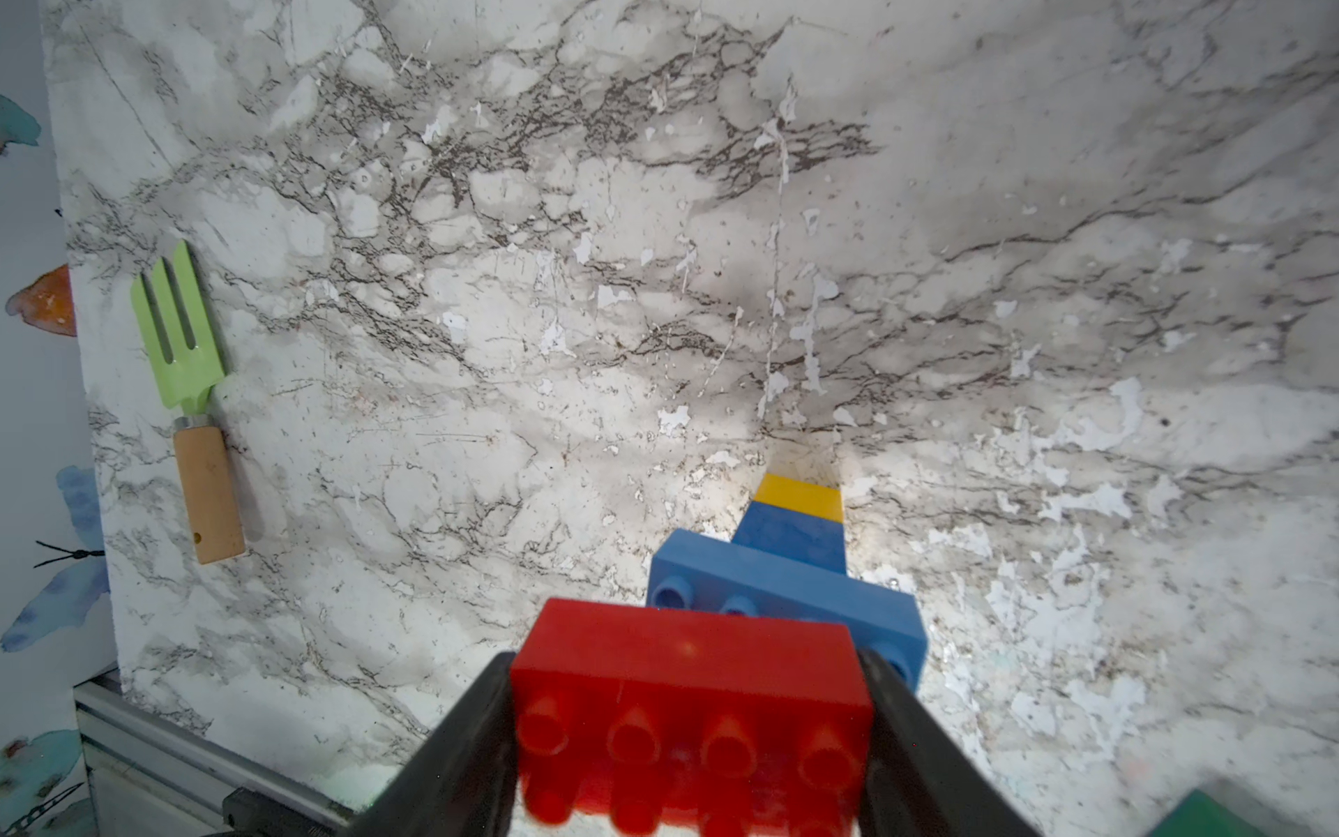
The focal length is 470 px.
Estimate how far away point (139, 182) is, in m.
0.308
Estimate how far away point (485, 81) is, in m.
0.222
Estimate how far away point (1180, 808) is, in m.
0.169
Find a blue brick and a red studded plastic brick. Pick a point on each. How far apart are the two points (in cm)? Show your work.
Blue brick: pixel (713, 577), depth: about 10.4 cm
Red studded plastic brick: pixel (690, 719), depth: about 7.1 cm
Gap in the image plane: about 1.1 cm
Depth gap = 10.4 - 7.1 = 3.3 cm
Straight-line distance = sqrt(gap in the image plane^2 + depth gap^2) = sqrt(1.1^2 + 3.3^2) = 3.5 cm
